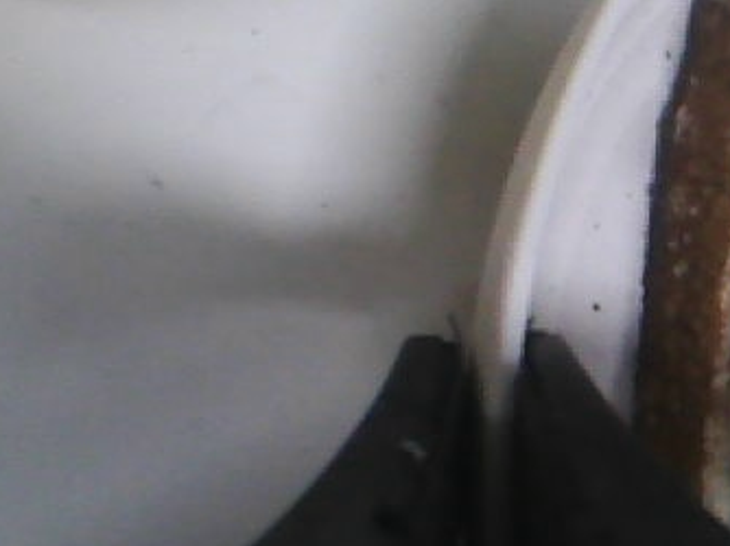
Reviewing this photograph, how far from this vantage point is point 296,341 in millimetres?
144

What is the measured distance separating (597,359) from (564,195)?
0.076 ft

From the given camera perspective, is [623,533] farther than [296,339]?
No

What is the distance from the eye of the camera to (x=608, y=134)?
0.15 m

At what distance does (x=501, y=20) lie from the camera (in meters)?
0.17

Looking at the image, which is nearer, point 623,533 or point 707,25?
point 623,533

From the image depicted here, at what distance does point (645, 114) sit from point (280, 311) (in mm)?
58

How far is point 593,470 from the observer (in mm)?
86

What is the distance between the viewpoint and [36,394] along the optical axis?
12.5 centimetres

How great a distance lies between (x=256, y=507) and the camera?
140mm

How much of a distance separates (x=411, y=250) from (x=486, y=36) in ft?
0.12

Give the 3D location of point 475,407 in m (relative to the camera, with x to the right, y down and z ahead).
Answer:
(0.012, 0.014, 0.114)

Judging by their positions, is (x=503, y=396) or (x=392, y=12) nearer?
(x=503, y=396)

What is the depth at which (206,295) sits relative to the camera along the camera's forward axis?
0.14 meters

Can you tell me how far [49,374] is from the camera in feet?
0.41

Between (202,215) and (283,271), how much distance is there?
1.4 cm

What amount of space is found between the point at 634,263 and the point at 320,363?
0.150 ft

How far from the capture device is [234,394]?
5.46 inches

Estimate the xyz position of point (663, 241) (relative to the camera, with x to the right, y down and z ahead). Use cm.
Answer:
(4.2, -0.4, 14.7)

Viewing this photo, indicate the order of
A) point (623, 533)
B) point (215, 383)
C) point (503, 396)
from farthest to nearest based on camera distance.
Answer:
point (215, 383)
point (503, 396)
point (623, 533)

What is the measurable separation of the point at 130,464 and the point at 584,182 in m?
0.07

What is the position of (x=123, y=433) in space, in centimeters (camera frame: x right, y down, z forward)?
(-2.7, 1.8, 13.0)

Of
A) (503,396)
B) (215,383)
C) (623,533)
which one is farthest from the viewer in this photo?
(215,383)
